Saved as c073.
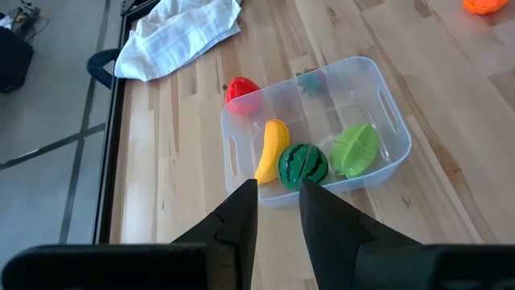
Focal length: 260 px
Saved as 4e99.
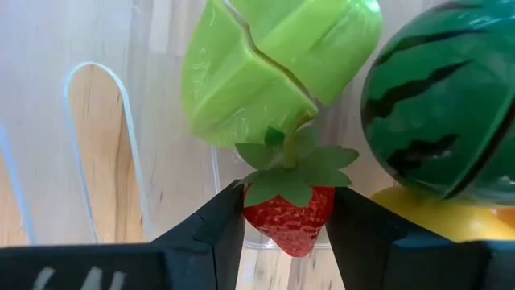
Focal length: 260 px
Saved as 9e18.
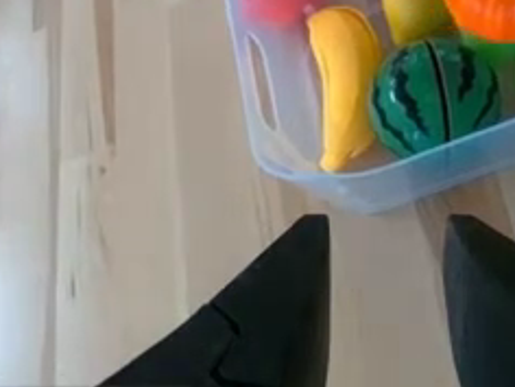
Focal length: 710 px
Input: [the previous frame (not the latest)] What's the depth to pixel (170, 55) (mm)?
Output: ~129 mm
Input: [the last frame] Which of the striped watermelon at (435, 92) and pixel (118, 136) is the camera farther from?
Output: pixel (118, 136)
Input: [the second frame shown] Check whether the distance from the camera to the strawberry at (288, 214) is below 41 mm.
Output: nope
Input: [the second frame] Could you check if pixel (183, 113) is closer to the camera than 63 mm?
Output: nope
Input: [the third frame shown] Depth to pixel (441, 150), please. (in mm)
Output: ~306 mm
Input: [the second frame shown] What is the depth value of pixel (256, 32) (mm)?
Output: ~78 mm
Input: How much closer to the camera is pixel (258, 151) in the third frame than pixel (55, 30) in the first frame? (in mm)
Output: 2628 mm
